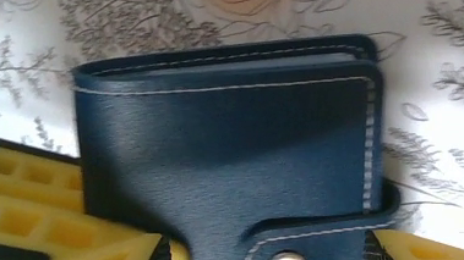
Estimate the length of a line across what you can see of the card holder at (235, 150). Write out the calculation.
Actual size: about 6.6 cm
Edge pixels: (116, 220), (385, 197)
Size in the image = sqrt((385 - 116)^2 + (220 - 197)^2) = 270 px
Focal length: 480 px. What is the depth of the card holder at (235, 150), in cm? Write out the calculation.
Depth = focal length * actual size / size in the image = 480 * 6.6 / 270 = 11.7 cm
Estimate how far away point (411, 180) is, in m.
0.131
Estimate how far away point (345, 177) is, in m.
0.116
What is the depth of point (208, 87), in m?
0.108
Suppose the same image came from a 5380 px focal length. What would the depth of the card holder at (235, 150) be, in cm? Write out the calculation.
Depth = focal length * actual size / size in the image = 5380 * 6.6 / 270 = 131.5 cm
